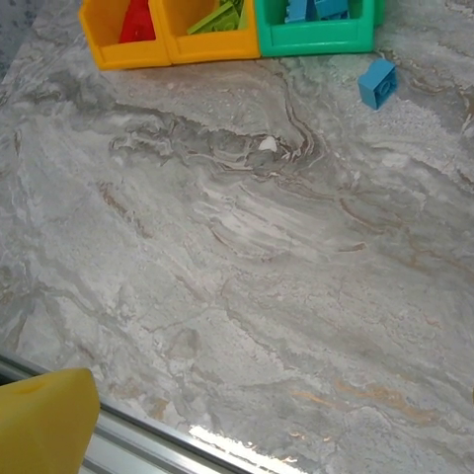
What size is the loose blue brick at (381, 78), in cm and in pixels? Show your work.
True size ≈ 4.1 cm
Edge pixels: (362, 99), (394, 65)
Apparent size = √((394 - 362)² + (99 - 65)²) = 47 px
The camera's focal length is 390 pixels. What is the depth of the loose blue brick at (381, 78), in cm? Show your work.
Depth = focal length · true size / apparent size = 390 · 4.1 / 47 = 34.0 cm
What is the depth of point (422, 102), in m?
0.366
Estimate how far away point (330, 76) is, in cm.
41.1
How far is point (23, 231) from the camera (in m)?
0.497
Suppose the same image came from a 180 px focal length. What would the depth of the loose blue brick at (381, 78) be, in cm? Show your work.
Depth = focal length · true size / apparent size = 180 · 4.1 / 47 = 15.7 cm
